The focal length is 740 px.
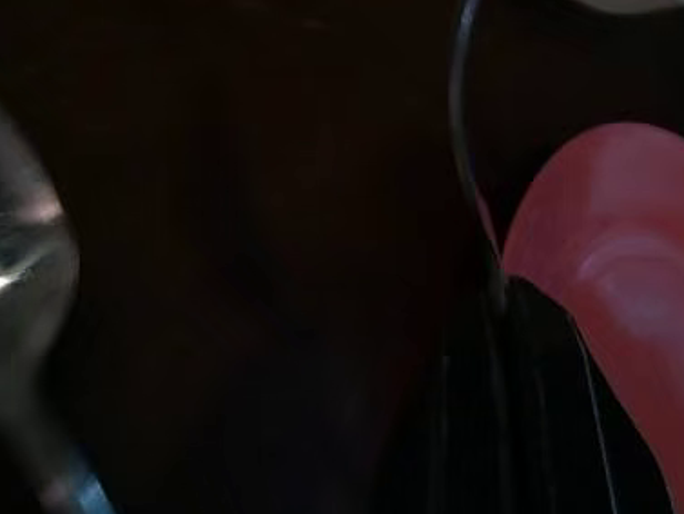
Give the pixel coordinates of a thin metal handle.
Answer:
(463, 48)

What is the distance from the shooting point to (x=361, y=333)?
0.588ft

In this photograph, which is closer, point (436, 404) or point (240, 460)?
point (436, 404)

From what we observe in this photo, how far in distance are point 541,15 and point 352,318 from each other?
0.147 m

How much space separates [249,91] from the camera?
0.182 metres

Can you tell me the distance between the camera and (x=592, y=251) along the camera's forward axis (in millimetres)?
222

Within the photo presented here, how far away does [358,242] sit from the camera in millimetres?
187

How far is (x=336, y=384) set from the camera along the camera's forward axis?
171mm

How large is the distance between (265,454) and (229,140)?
0.232ft

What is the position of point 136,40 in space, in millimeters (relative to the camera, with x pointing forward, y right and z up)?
(170, -46, 49)

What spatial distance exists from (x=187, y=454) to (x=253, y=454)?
0.014 metres

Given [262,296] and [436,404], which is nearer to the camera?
[436,404]

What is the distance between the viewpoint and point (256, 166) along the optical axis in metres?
0.177

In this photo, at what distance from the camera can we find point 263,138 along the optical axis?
0.591 ft

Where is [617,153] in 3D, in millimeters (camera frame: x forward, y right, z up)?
(217, 84, 31)

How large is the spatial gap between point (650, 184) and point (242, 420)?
5.97 inches

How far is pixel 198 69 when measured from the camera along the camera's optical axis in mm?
176
